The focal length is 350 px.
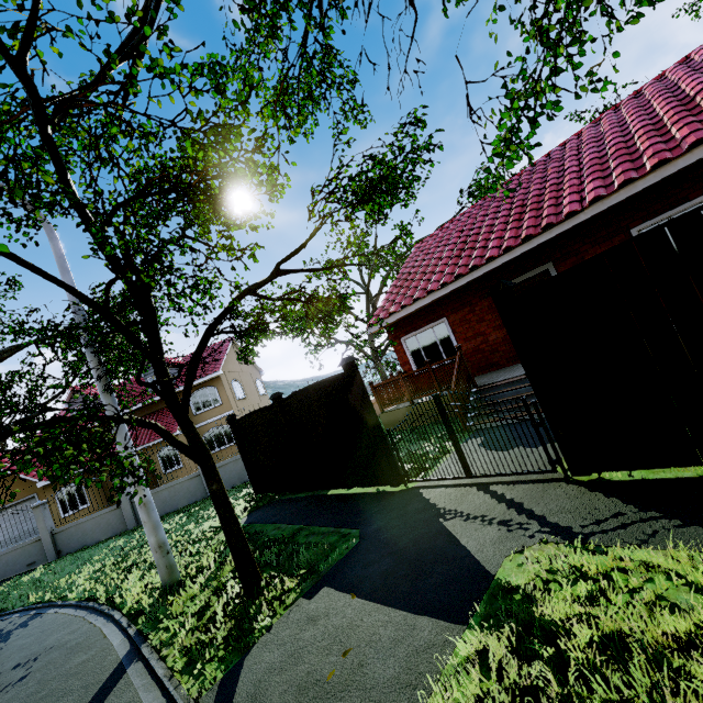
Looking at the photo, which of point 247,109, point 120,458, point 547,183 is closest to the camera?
point 120,458

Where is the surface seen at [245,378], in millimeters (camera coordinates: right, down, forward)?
(-9287, 2358, 30797)

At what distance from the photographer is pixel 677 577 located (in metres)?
2.59

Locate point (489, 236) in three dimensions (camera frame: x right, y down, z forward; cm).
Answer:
(417, -347, 1062)

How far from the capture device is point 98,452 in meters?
3.74

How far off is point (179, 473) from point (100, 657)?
65.1ft

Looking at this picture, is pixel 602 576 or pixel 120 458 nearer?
pixel 602 576

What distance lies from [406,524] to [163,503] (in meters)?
13.9

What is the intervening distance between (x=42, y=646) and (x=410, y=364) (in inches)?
440

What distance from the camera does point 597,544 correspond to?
10.5ft

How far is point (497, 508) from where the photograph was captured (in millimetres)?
4543

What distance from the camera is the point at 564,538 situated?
11.4 feet

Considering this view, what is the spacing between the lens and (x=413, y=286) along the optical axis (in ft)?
39.9

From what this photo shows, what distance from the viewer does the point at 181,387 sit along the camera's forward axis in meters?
25.0

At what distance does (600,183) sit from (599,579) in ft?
27.1

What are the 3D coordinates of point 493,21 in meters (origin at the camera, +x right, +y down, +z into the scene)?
(2.14, -4.96, 5.28)

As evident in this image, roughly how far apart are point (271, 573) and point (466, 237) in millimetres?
11221

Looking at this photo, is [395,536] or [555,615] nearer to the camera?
[555,615]

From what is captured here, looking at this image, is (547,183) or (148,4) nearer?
(148,4)

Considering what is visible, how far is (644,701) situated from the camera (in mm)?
1959

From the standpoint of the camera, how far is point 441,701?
2422 mm

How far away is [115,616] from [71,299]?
593cm

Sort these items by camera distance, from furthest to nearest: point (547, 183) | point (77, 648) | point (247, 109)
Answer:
point (547, 183), point (77, 648), point (247, 109)
